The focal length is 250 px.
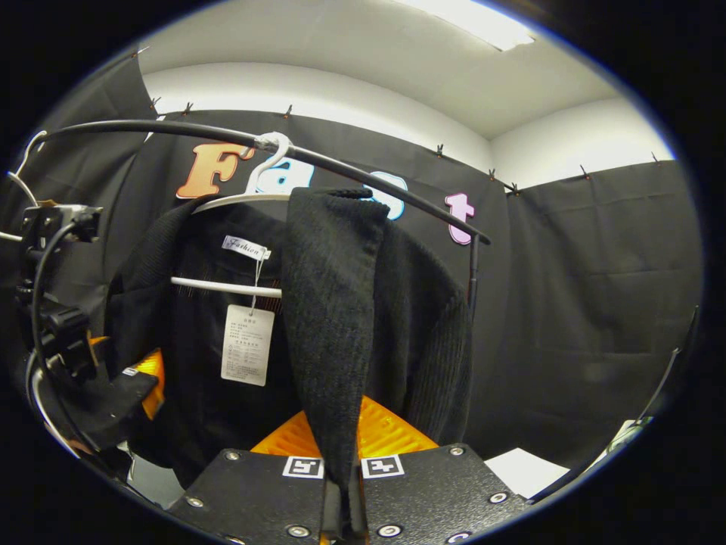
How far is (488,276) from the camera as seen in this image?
114.5 centimetres

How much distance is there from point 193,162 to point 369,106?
1648 mm

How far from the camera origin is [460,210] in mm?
1143

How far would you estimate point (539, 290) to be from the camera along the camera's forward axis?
39.69 inches

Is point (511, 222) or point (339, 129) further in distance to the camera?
point (511, 222)

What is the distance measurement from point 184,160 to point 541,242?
5.998ft

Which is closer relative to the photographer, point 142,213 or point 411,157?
point 142,213

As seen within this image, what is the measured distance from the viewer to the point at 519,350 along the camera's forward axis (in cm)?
100.3

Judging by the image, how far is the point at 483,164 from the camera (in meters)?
1.983

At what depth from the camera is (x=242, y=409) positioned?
0.181m

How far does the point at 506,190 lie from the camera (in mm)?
1318

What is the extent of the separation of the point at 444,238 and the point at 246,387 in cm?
107.1

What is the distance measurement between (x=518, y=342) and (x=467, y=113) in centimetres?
239.2

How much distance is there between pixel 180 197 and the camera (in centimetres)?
73.5

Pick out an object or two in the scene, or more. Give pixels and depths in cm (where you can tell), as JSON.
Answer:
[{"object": "rail", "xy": [155, 129]}, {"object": "post", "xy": [473, 273], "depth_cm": 47.8}, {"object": "cardigan", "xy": [415, 341]}]

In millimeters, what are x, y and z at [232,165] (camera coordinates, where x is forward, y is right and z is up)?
(816, -533, 520)

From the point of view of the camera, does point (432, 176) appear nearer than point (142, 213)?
No

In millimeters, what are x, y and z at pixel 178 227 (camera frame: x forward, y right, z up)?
(202, -199, 58)
